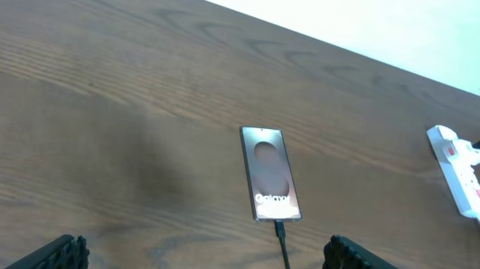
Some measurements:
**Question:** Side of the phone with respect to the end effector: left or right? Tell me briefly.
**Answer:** Right for the phone.

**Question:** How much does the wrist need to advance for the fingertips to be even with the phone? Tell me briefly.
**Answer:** 34.0 centimetres in the pointing direction.

